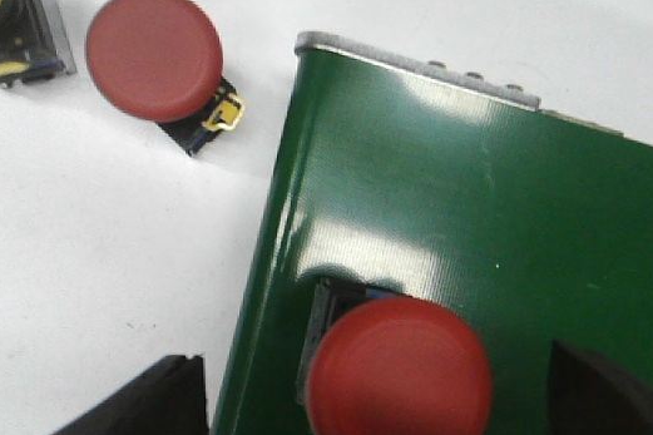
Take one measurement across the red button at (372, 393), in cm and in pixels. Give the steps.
True size ≈ 3.8 cm
Endpoints: (306, 393), (490, 393)
Apparent size = 490 - 306 = 184 px
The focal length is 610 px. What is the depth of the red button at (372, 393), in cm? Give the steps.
Distance from the camera = focal length * true size / apparent size = 610 * 3.8 / 184 = 12.6 cm
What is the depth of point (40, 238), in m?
0.247
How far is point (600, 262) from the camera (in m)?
0.211
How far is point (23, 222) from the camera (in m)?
0.246
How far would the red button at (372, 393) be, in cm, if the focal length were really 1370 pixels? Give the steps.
Distance from the camera = focal length * true size / apparent size = 1370 * 3.8 / 184 = 28.3 cm
